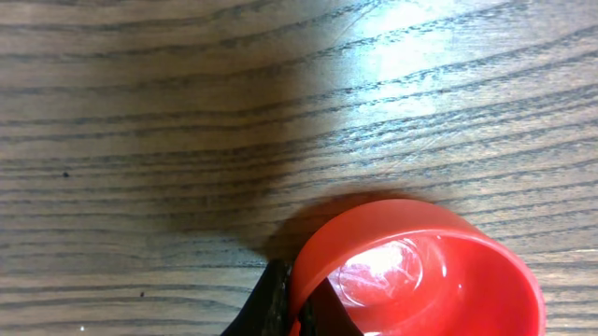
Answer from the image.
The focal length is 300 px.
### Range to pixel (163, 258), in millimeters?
100 mm.

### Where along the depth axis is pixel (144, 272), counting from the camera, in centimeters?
10.2 cm.

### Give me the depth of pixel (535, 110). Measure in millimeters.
86 mm.

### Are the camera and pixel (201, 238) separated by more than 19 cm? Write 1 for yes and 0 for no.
0

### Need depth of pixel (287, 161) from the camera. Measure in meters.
0.090 m.

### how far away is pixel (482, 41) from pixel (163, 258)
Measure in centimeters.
11.6 cm.

